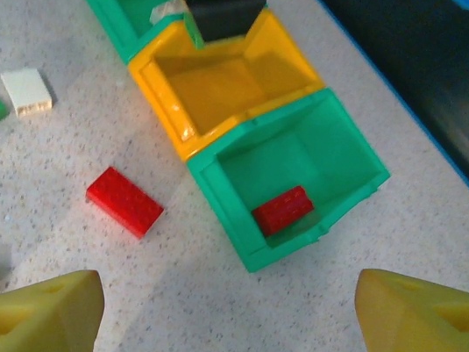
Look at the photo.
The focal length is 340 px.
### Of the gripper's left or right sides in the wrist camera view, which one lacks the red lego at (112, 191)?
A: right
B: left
A

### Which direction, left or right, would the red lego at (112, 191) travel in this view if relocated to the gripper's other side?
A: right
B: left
A

